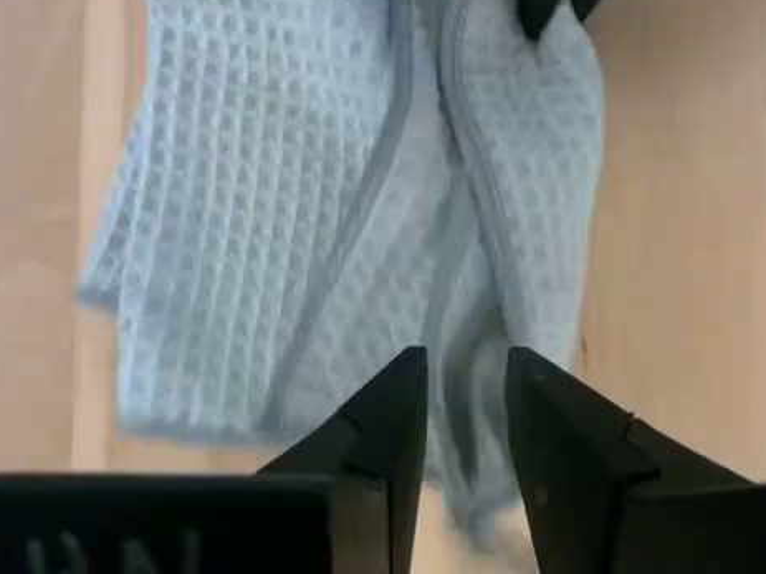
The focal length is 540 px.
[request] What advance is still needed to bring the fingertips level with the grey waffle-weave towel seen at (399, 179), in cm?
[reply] 7.1 centimetres
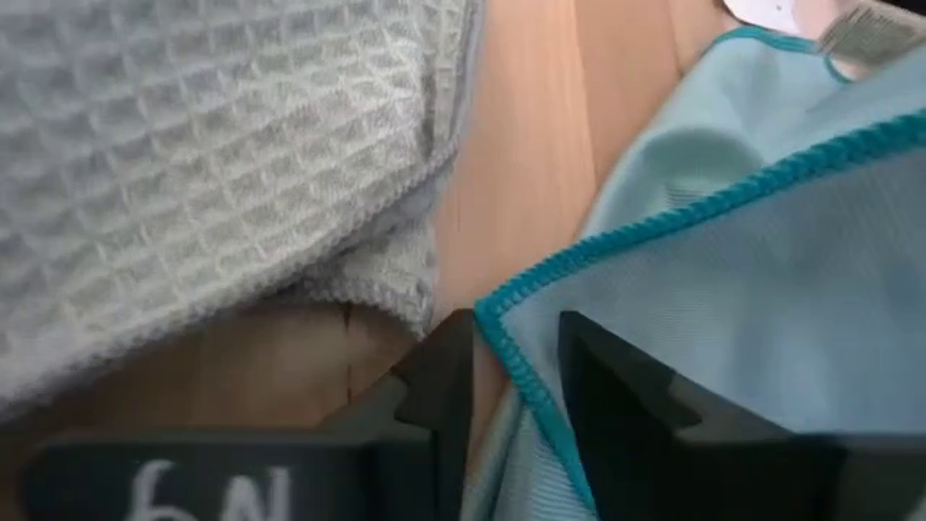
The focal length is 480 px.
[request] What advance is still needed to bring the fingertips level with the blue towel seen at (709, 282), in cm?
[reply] 3.1 centimetres
